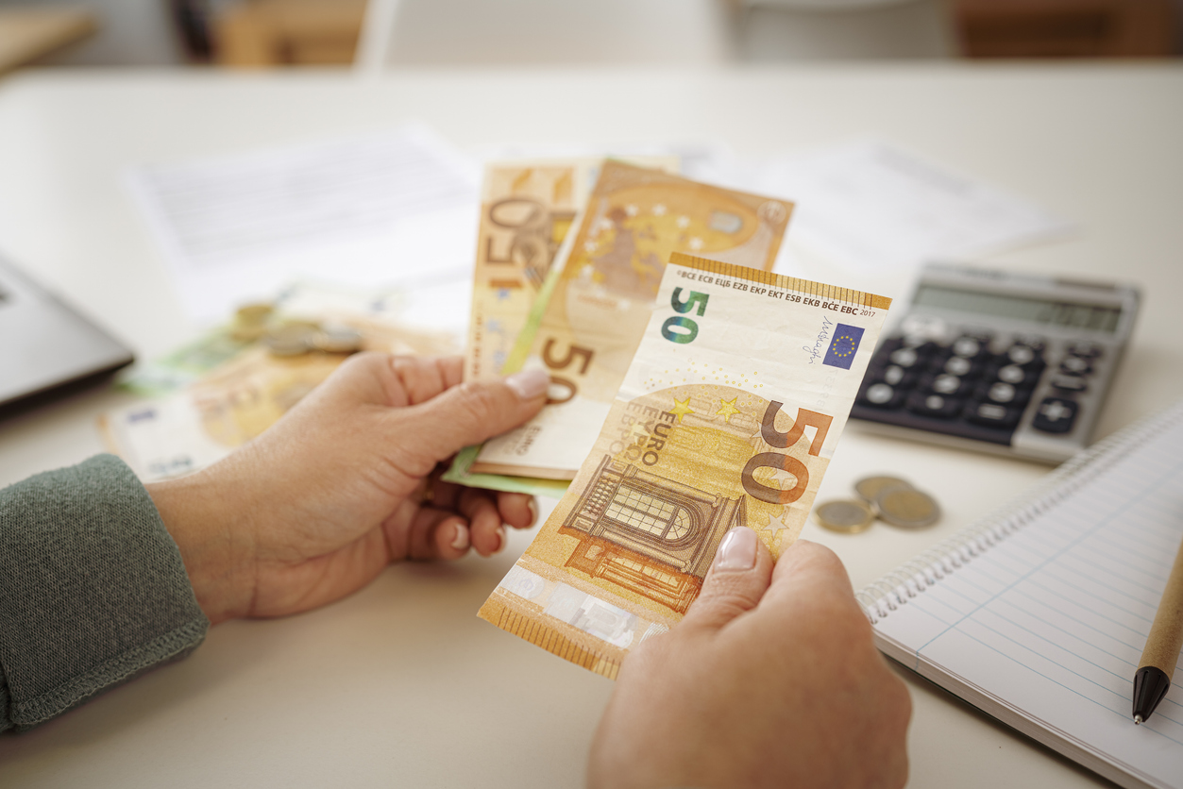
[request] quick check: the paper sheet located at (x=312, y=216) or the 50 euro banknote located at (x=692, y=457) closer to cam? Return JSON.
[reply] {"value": "50 euro banknote"}
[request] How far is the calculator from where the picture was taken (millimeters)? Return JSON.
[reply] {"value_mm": 430}
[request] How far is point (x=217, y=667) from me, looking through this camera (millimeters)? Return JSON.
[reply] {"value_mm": 318}
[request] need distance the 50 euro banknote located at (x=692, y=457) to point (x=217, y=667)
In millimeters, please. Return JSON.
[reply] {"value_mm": 162}
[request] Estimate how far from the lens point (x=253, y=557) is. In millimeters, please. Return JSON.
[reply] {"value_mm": 333}
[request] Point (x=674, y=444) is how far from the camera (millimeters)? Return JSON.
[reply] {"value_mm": 322}
